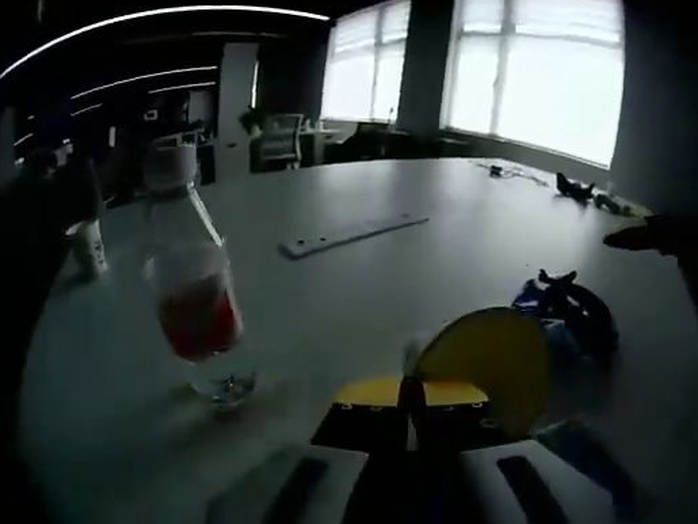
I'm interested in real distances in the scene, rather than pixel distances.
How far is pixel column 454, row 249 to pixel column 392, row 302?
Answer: 0.178m
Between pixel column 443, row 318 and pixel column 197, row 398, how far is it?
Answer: 0.243m
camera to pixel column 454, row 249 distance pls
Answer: 0.423m
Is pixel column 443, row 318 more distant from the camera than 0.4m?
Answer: Nope
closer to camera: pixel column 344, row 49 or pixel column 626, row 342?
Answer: Pixel column 626, row 342
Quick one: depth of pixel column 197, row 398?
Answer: 0.187m
